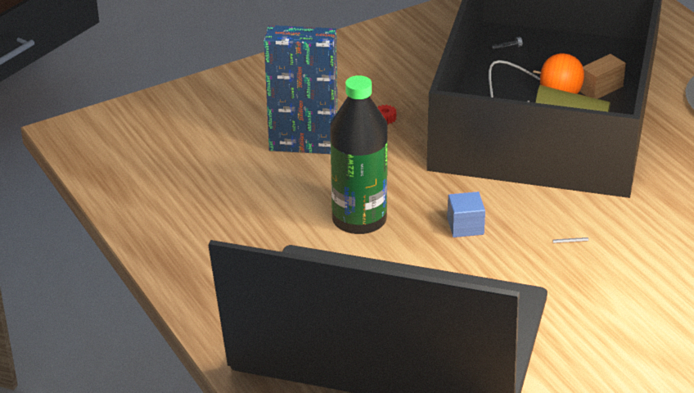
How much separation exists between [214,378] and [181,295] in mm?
148

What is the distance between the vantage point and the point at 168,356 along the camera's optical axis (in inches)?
114.43

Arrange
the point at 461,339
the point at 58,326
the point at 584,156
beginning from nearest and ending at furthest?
the point at 461,339 → the point at 584,156 → the point at 58,326

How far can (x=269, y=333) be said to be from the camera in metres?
1.76

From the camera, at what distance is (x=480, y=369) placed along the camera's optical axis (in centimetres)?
171.3

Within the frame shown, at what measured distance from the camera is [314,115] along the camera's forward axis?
83.49 inches

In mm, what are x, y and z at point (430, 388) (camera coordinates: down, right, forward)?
(204, 89, 1758)

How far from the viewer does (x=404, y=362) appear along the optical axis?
5.703 feet

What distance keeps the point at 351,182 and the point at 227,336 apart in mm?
286

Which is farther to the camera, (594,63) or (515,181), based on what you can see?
(594,63)

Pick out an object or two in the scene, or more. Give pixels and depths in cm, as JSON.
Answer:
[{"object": "bottle", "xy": [358, 161], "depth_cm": 195.6}, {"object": "laptop", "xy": [371, 322], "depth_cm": 170.5}]

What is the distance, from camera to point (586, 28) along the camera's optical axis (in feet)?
7.79

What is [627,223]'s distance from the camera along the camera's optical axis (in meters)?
2.03

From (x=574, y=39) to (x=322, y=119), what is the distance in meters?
0.45

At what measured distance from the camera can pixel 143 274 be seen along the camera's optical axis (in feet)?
6.45

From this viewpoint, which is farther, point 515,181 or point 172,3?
point 172,3

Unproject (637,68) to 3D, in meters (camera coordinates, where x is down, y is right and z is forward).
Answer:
(-0.178, 0.405, 2.306)

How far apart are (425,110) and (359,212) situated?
0.931 ft
